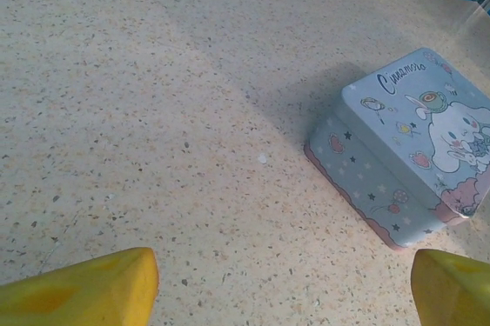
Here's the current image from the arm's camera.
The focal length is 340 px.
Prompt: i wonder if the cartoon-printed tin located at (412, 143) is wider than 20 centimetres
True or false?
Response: false

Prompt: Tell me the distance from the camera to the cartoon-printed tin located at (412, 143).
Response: approx. 25.2 centimetres

